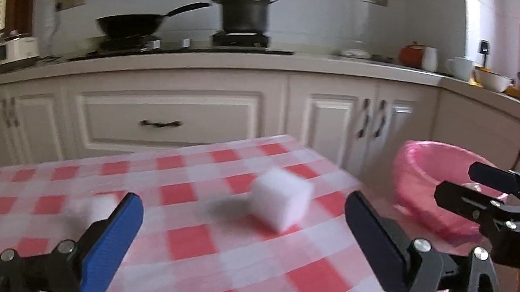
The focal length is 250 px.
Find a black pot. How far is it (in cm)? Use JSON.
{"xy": [244, 8], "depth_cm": 81.2}
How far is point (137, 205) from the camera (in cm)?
10.5
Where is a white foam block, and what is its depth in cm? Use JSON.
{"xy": [279, 195], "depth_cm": 27.9}
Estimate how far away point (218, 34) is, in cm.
83.2
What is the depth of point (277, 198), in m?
0.276
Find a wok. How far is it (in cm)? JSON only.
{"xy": [133, 24], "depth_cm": 80.5}
